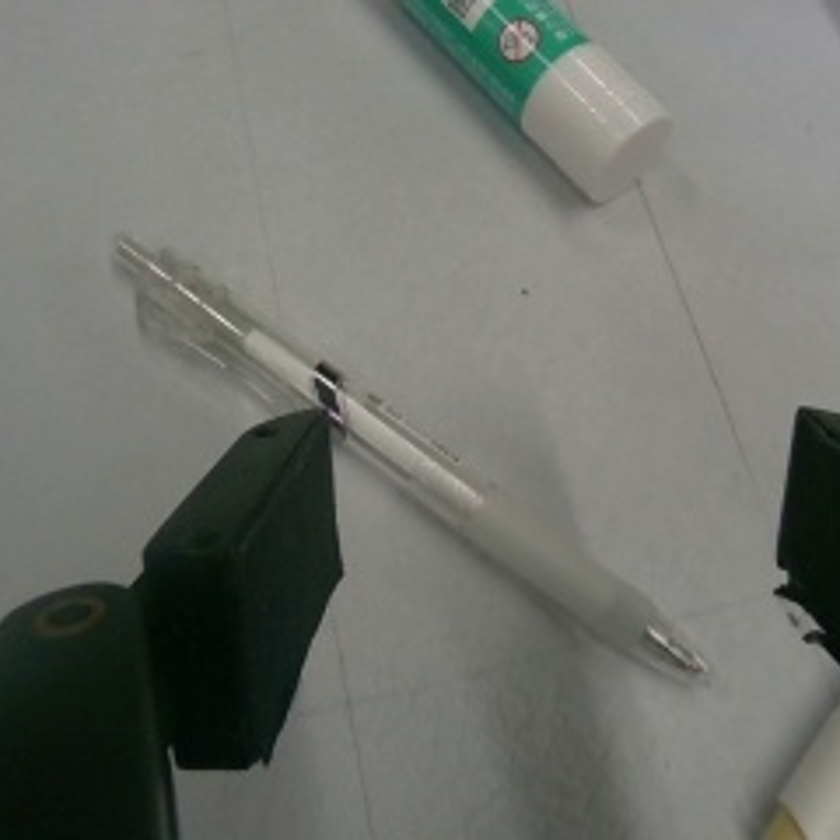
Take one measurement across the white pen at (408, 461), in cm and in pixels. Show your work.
Actual span ≈ 15.0 cm
Edges: (117, 261), (705, 666)
Span in pixels = sqrt((705 - 117)^2 + (666 - 261)^2) = 714 px
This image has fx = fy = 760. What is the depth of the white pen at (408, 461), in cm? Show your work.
Distance = focal length * actual span / span in pixels = 760 * 15.0 / 714 = 16.0 cm
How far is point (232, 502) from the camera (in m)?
0.075
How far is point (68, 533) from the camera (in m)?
0.146
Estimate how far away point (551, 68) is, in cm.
17.0
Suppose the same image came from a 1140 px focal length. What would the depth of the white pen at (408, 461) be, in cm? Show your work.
Distance = focal length * actual span / span in pixels = 1140 * 15.0 / 714 = 23.9 cm
